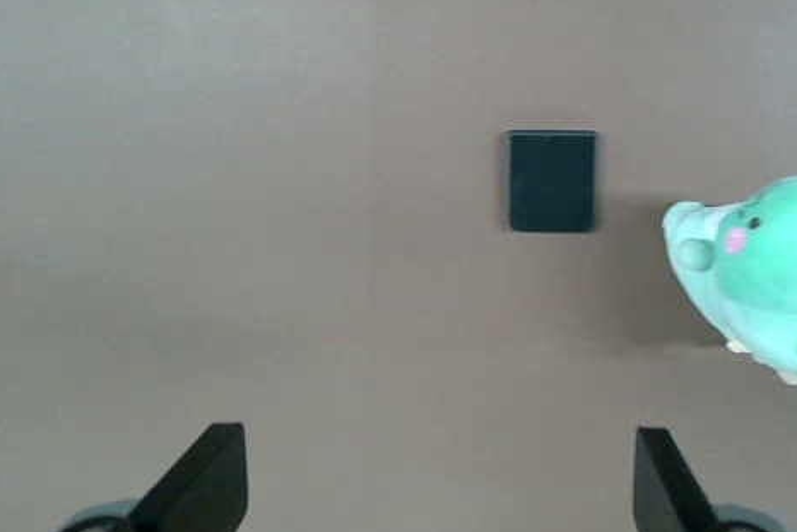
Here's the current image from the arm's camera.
Where does the small black phone sit, left or right, with respect to the gripper?
Answer: right
how far sideways is the green plush dinosaur from the tool tip
Report lengths in meters.
Answer: right: 0.189 m
image from the wrist: is it up or down to get on the small black phone
Answer: up
What forward advance puts the fingertips level with the green plush dinosaur (meters)?
Answer: 0.227 m
